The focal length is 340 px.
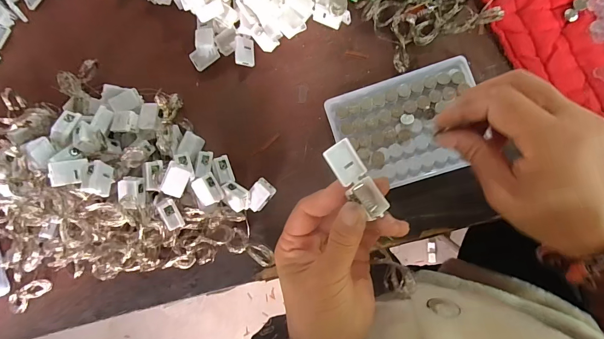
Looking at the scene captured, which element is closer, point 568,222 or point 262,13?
point 568,222

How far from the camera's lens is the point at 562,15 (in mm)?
295

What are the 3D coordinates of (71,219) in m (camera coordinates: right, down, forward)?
(-0.192, 0.042, 0.283)

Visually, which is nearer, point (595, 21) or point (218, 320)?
point (595, 21)

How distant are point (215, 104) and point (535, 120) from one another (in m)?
0.27

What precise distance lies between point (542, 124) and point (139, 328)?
1.23 m

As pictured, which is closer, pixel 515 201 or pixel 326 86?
pixel 515 201

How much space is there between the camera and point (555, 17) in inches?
11.67

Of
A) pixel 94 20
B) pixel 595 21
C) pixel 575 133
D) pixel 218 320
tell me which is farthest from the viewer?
pixel 218 320

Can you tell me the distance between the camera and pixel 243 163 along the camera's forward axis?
33.3 cm

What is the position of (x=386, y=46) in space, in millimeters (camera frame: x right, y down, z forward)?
(80, -116, 319)

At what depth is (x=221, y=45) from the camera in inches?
13.51

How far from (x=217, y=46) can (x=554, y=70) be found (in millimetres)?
307

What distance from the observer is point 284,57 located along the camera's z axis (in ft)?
1.11

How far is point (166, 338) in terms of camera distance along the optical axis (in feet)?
3.50

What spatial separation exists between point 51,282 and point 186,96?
237mm

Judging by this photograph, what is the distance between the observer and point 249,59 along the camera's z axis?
33.7 cm

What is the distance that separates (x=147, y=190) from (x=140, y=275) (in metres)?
0.10

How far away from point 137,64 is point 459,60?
1.027 feet

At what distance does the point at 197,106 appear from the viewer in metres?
0.34

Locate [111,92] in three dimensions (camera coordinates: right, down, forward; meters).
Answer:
(-0.186, -0.075, 0.330)

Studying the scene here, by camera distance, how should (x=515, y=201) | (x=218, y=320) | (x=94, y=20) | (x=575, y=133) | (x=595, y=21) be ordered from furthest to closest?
(x=218, y=320) > (x=94, y=20) > (x=595, y=21) > (x=515, y=201) > (x=575, y=133)

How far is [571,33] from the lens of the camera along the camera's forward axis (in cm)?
29.3
